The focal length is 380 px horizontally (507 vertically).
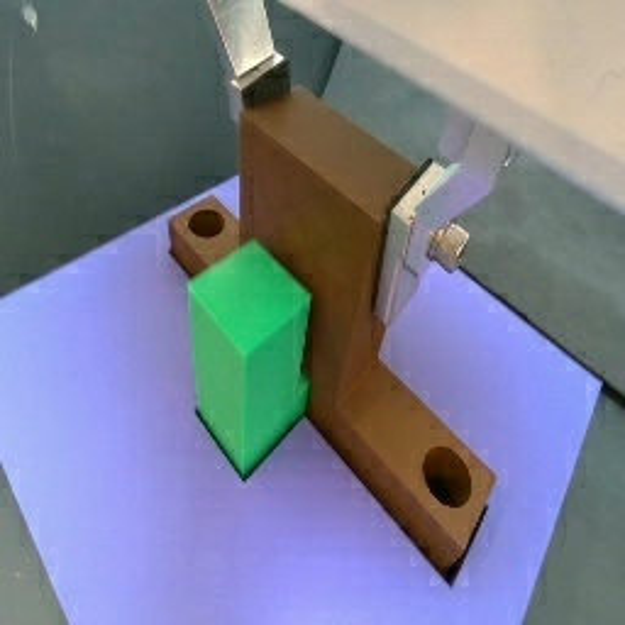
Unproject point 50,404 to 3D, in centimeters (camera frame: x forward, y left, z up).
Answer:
(15.3, 10.3, -2.8)

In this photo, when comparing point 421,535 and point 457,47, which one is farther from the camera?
point 421,535

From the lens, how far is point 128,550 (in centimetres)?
12.9

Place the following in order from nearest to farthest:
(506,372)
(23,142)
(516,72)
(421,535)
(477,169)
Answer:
(516,72) → (477,169) → (421,535) → (506,372) → (23,142)

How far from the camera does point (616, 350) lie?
10.65 inches

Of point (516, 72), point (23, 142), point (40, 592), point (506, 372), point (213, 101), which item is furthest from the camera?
point (213, 101)

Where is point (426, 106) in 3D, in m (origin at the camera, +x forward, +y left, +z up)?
(0.348, -0.111, 0.142)

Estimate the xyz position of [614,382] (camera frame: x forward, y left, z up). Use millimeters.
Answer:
(270, -220, -38)

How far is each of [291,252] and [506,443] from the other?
0.398 ft

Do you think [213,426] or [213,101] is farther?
[213,101]

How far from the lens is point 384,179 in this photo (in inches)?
4.59

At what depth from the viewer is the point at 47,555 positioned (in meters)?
0.124

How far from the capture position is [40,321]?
17.4 cm

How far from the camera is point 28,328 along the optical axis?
0.171 meters

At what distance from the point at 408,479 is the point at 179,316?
4.72 inches

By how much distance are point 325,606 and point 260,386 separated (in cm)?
6.0

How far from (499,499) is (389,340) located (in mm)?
73

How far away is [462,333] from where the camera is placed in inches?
8.25

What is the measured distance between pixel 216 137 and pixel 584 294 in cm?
31.0

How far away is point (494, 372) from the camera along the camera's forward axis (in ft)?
0.646

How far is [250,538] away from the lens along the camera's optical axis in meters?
0.137

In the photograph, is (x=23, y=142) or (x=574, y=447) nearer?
(x=574, y=447)

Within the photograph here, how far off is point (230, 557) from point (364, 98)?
1.122 ft
